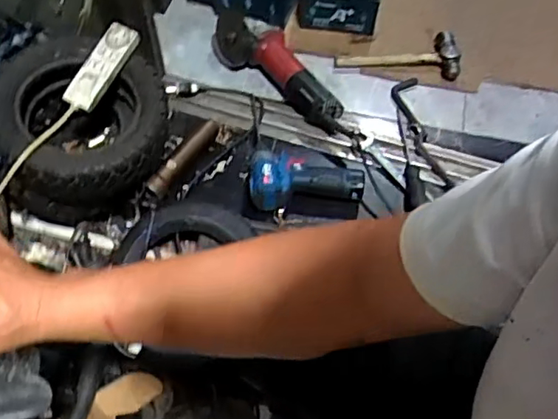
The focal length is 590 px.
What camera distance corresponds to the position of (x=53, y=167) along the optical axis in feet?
2.65

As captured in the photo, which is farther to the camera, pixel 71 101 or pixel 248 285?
pixel 71 101

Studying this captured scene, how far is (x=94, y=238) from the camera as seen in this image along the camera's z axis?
3.336ft

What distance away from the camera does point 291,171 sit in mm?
969

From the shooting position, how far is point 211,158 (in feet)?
3.36

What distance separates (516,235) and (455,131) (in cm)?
75.7

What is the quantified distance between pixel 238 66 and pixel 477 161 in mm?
473

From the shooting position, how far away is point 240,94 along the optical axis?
43.49 inches

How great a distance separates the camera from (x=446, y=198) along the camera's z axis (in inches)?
15.88

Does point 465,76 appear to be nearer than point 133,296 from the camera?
No

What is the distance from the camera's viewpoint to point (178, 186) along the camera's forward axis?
1.01 metres

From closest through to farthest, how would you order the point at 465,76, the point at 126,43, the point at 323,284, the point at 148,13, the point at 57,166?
the point at 323,284 → the point at 57,166 → the point at 126,43 → the point at 148,13 → the point at 465,76

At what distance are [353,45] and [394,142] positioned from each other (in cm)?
24.6

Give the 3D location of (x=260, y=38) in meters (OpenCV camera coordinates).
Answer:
(-0.033, -0.316, 1.088)

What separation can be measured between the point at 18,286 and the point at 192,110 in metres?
0.68

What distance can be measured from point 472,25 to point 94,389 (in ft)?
3.09

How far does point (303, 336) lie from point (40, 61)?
68.5cm

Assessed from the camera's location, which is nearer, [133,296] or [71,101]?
[133,296]

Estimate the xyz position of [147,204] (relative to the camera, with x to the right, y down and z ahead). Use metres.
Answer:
(-0.218, -0.008, 0.980)

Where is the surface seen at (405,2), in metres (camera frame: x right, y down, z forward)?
(0.246, -0.402, 1.144)

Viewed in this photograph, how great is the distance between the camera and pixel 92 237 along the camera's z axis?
1016mm

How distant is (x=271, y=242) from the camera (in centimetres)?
45.7

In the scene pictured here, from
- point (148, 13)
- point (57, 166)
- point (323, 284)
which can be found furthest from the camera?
point (148, 13)
